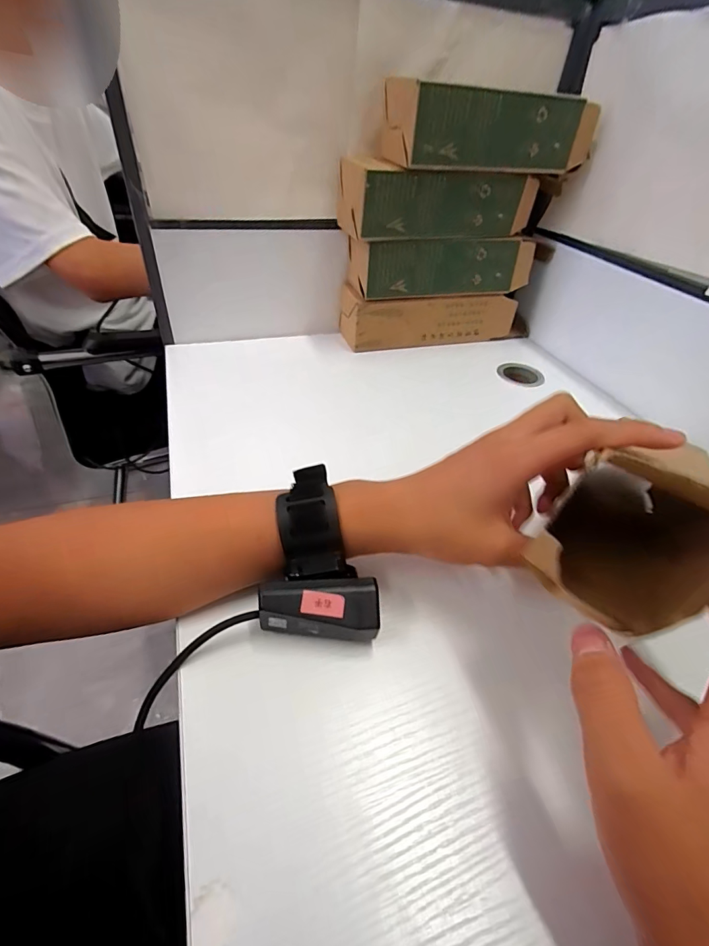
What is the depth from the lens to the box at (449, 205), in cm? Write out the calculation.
Edges: (339, 198), (531, 210)
True size across the line of sight: about 22.2 cm
Apparent size = sqrt((531 - 339)^2 + (210 - 198)^2) = 192 px
Focal length: about 420 px
Distance from the camera = focal length * true size / apparent size = 420 * 22.2 / 192 = 48.6 cm
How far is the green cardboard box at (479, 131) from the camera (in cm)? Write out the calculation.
Edges: (384, 120), (592, 142)
True size across the line of sight: about 22.2 cm
Apparent size = sqrt((592 - 384)^2 + (142 - 120)^2) = 209 px
Distance from the camera = focal length * true size / apparent size = 420 * 22.2 / 209 = 44.6 cm
